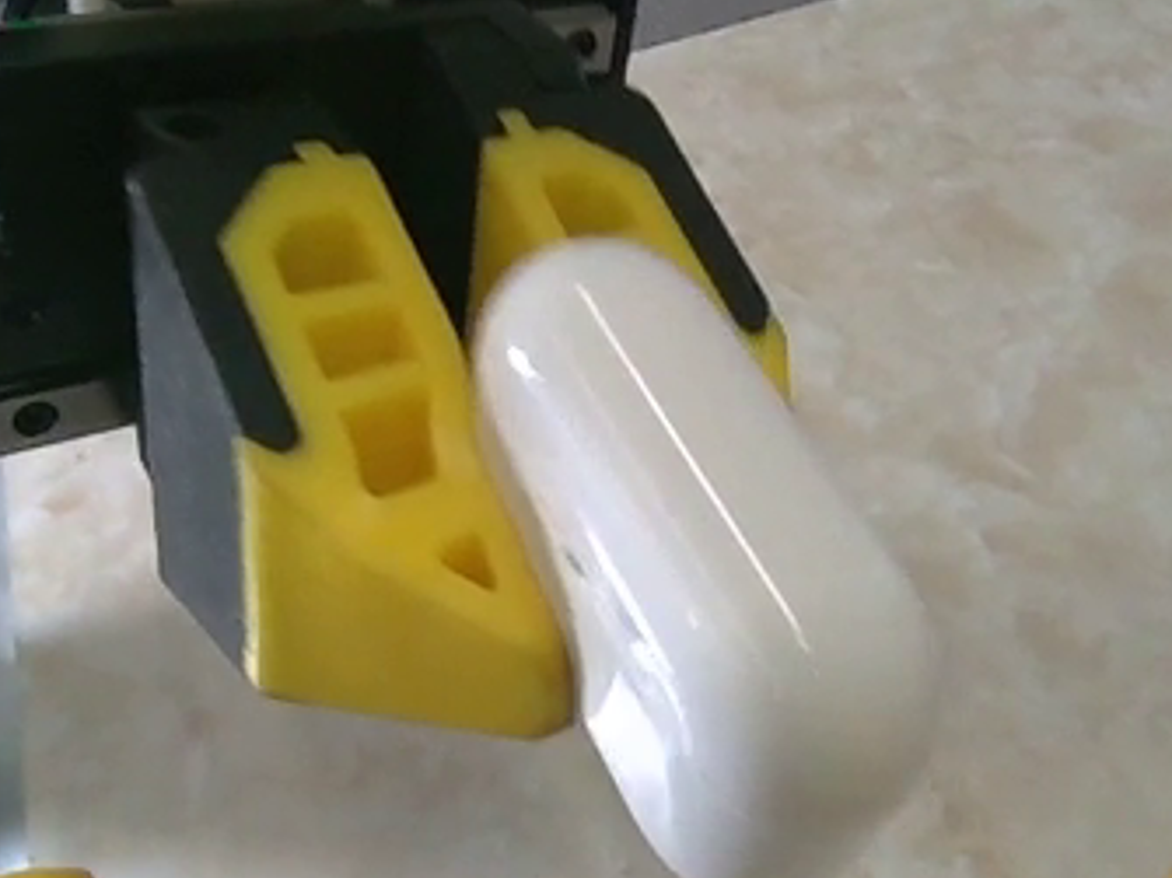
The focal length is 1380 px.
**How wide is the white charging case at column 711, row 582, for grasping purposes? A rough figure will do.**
about 3 centimetres

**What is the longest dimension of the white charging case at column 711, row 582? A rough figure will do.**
about 6 centimetres

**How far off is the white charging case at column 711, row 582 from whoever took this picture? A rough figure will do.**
about 11 centimetres

